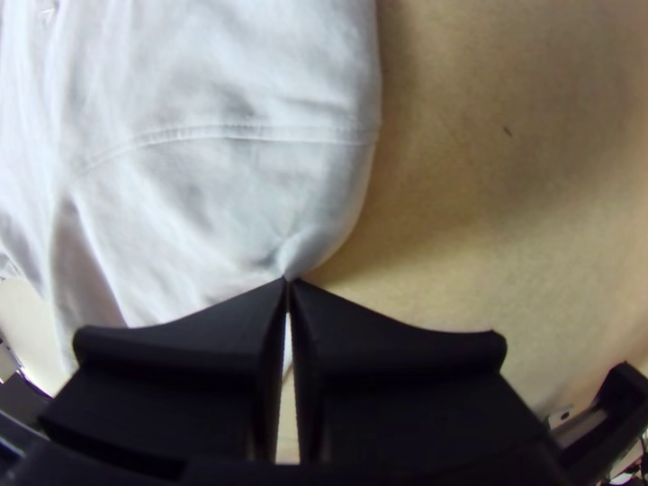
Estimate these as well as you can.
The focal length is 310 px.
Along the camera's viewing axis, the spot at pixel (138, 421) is 3.0 cm out.
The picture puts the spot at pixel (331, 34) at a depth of 7.0 cm.
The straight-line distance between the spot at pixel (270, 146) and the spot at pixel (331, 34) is 3.8 cm.
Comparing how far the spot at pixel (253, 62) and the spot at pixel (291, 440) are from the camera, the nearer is the spot at pixel (253, 62).
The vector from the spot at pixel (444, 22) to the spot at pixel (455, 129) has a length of 3.3 cm.
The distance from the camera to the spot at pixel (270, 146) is 8.7 cm.
